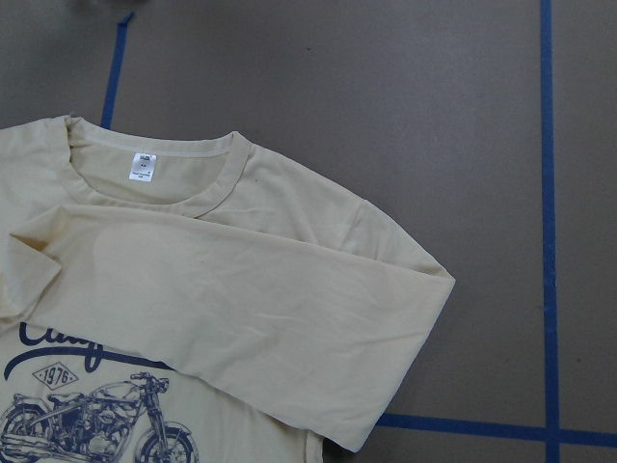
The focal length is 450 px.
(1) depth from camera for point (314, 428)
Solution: 33.5 cm
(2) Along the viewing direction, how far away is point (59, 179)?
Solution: 41.0 cm
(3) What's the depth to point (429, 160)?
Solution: 38.9 cm
